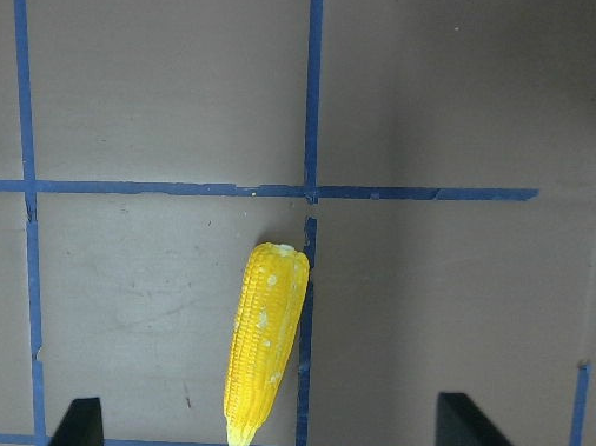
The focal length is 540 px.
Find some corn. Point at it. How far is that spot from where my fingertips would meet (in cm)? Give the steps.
Where the fingertips would meet: at (264, 408), depth ~ 16.0 cm
Corn: at (275, 280), depth ~ 42.7 cm
Ahead = object depth - fingertip depth = 42.7 - 16.0 = 26.7 cm
Right of the fingertips ~ 2.8 cm
Down from the fingertips ~ -0.3 cm
Total distance = sqrt(ahead**2 + right**2 + down**2) = sqrt(26.7**2 + 2.8**2 + (-0.3)**2) = 26.8 cm
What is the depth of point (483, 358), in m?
0.474
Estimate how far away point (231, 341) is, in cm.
48.7
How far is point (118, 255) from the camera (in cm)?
48.0
